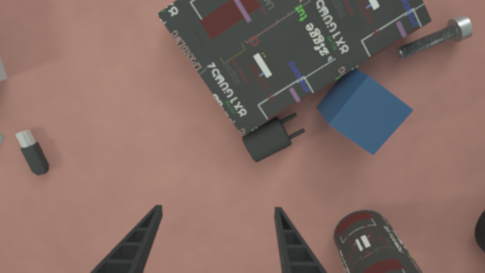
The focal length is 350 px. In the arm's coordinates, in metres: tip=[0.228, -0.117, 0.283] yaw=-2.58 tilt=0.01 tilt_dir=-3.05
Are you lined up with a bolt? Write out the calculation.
Bolt: pixel (453, 30)
Going straight down, the gripper lands at: (228, 106)
Offset right in the image ≈ 0.204 m
Offset up in the image ≈ 0.081 m
Image right, in the arm's axes = (cos(yaw), sin(yaw)) = (cos(-2.58), sin(-2.58)) = (-0.846, -0.533)
Image up, in the arm's axes = (-sin(yaw), cos(yaw)) = (0.533, -0.846)
Move = offset right · image right + offset up · image up = 0.204 · (-0.846, -0.533) + 0.081 · (0.533, -0.846) = (-0.129, -0.177) m
Target = tip + move = (0.228, -0.117) + (-0.129, -0.177) = (0.099, -0.294) m
Length of the move = √((-0.129)² + (-0.177)²) = 0.219 m
Lined up (within 0.02 m)? 0.219 ≥ 0.02, so no
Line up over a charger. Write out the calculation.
Charger: pixel (269, 138)
Going straight down, the gripper lands at: (228, 106)
Offset right in the image ≈ 0.041 m
Offset up in the image ≈ -0.025 m
Image right, in the arm's axes = (cos(yaw), sin(yaw)) = (cos(-2.58), sin(-2.58)) = (-0.846, -0.533)
Image up, in the arm's axes = (-sin(yaw), cos(yaw)) = (0.533, -0.846)
Move = offset right · image right + offset up · image up = 0.041 · (-0.846, -0.533) + (-0.025) · (0.533, -0.846) = (-0.048, -0.001) m
Target = tip + move = (0.228, -0.117) + (-0.048, -0.001) = (0.180, -0.118) m
Length of the move = √((-0.048)² + (-0.001)²) = 0.048 m
Already lined up (within 0.02 m)? 0.048 ≥ 0.02, so no
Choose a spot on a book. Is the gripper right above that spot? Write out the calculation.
Book: pixel (287, 33)
Going straight down, the gripper lands at: (228, 106)
Offset right in the image ≈ 0.051 m
Offset up in the image ≈ 0.075 m
Image right, in the arm's axes = (cos(yaw), sin(yaw)) = (cos(-2.58), sin(-2.58)) = (-0.846, -0.533)
Image up, in the arm's axes = (-sin(yaw), cos(yaw)) = (0.533, -0.846)
Move = offset right · image right + offset up · image up = 0.051 · (-0.846, -0.533) + 0.075 · (0.533, -0.846) = (-0.003, -0.091) m
Target = tip + move = (0.228, -0.117) + (-0.003, -0.091) = (0.225, -0.208) m
Length of the move = √((-0.003)² + (-0.091)²) = 0.091 m
Lined up (within 0.02 m)? 0.091 ≥ 0.02, so no
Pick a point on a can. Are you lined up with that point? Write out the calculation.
Can: pixel (371, 245)
Going straight down, the gripper lands at: (228, 106)
Offset right in the image ≈ 0.143 m
Offset up in the image ≈ -0.121 m
Image right, in the arm's axes = (cos(yaw), sin(yaw)) = (cos(-2.58), sin(-2.58)) = (-0.846, -0.533)
Image up, in the arm's axes = (-sin(yaw), cos(yaw)) = (0.533, -0.846)
Move = offset right · image right + offset up · image up = 0.143 · (-0.846, -0.533) + (-0.121) · (0.533, -0.846) = (-0.185, 0.026) m
Target = tip + move = (0.228, -0.117) + (-0.185, 0.026) = (0.043, -0.091) m
Length of the move = √((-0.185)² + 0.026²) = 0.187 m
Lined up (within 0.02 m)? 0.187 ≥ 0.02, so no
